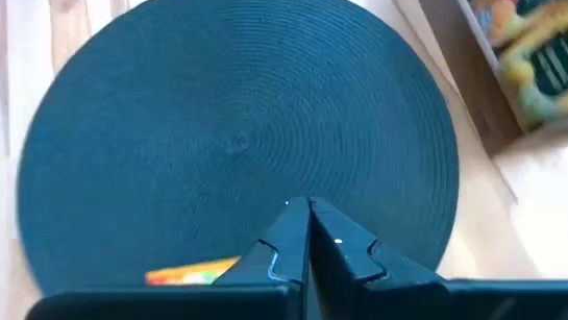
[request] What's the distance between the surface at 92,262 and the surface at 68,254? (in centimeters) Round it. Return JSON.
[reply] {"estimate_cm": 2}
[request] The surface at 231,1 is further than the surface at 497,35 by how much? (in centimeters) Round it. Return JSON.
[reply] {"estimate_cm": 7}
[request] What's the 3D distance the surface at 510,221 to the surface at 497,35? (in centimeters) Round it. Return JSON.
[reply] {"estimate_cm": 16}
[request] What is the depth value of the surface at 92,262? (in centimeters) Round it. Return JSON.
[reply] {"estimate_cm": 27}
